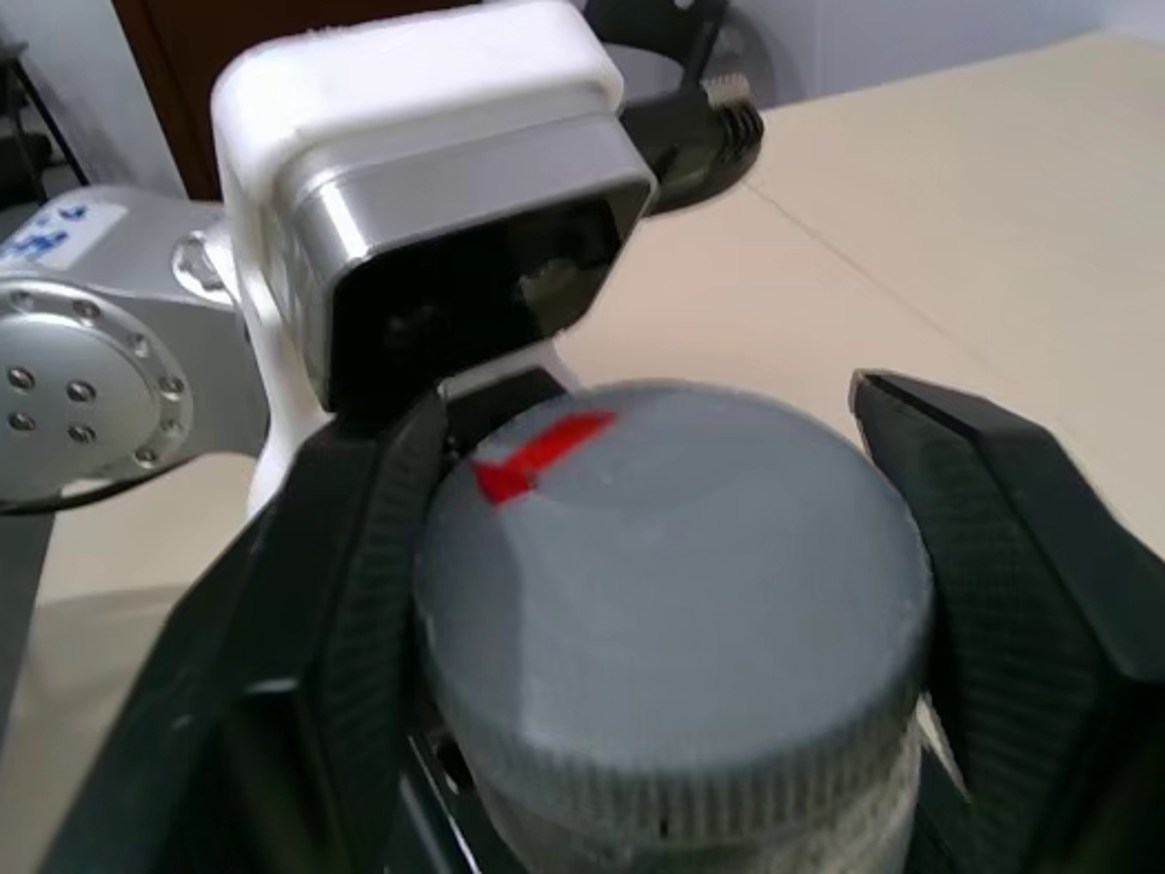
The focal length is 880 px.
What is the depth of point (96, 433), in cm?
19.7
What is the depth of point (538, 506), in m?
0.083
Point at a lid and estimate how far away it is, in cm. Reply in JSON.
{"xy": [673, 564], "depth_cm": 7.4}
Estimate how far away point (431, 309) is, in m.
0.095
